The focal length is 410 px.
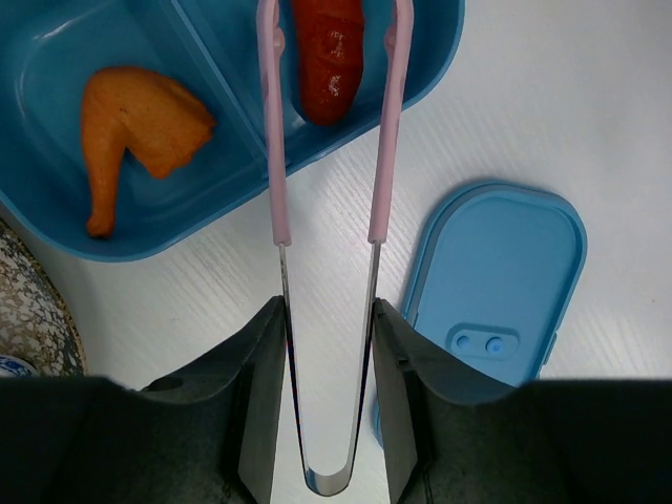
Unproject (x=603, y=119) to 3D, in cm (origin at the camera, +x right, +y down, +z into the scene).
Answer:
(14.6, -7.5, 22.3)

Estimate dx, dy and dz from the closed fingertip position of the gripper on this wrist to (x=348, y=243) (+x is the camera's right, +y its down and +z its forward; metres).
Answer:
(0.008, -0.026, 0.070)

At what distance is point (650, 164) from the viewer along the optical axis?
0.776ft

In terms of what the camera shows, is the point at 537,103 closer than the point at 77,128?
No

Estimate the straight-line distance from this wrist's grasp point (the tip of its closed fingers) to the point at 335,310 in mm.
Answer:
82

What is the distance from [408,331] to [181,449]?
0.068m

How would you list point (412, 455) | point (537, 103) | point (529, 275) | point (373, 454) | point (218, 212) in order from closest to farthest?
point (412, 455) → point (218, 212) → point (537, 103) → point (529, 275) → point (373, 454)

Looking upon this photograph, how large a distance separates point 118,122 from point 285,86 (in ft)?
0.238

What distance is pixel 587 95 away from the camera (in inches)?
8.56

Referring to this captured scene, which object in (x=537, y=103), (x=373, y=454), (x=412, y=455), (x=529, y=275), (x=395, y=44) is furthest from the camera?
(x=373, y=454)

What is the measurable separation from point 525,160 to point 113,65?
20.7 centimetres

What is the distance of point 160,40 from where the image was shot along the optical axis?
0.571 ft

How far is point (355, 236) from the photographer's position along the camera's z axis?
219mm

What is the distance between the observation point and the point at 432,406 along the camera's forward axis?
0.061 meters

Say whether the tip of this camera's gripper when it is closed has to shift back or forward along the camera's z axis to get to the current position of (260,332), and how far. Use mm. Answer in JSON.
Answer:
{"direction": "back", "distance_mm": 43}

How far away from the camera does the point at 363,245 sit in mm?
222

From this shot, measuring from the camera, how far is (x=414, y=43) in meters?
0.187

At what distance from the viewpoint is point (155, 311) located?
0.213 metres

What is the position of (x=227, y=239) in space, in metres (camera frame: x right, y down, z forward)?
(-0.056, -0.008, 0.208)

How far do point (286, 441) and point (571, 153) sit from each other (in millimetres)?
237

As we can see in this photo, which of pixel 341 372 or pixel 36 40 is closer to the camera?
pixel 36 40

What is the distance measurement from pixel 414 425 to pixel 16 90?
201mm

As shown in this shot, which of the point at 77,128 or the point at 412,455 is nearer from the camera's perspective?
the point at 412,455

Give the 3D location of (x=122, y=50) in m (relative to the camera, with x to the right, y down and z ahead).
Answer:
(-0.092, -0.087, 0.173)

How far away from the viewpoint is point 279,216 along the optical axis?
0.462 ft

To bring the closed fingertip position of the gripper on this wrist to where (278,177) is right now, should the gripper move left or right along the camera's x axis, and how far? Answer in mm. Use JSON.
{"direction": "left", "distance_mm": 18}

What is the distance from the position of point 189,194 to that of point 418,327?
0.466 feet
